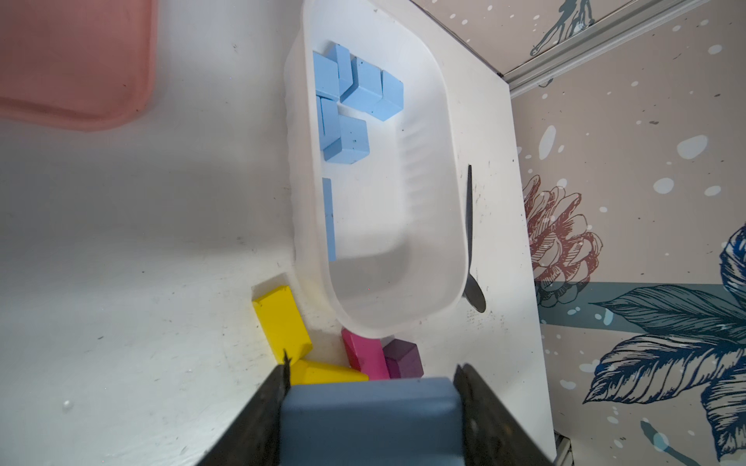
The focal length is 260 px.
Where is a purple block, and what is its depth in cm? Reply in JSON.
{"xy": [404, 357], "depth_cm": 23.6}
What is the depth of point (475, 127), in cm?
44.5
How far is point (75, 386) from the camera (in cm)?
13.0
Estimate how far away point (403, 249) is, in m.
0.292
